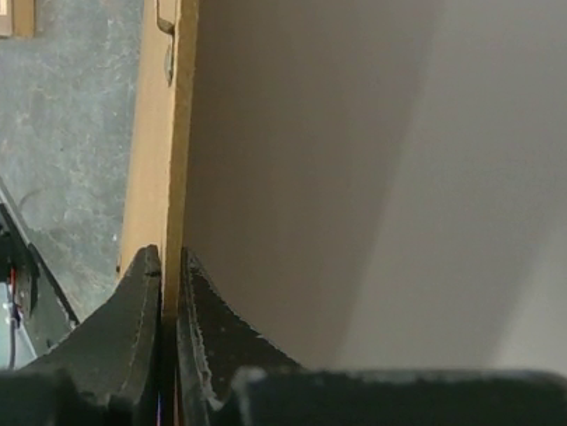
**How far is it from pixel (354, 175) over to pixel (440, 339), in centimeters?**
6.8

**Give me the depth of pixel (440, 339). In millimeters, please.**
224

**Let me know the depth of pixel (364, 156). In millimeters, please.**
241

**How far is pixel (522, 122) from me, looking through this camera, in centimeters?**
19.3

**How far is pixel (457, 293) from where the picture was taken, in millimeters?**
216

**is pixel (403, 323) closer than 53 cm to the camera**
Yes

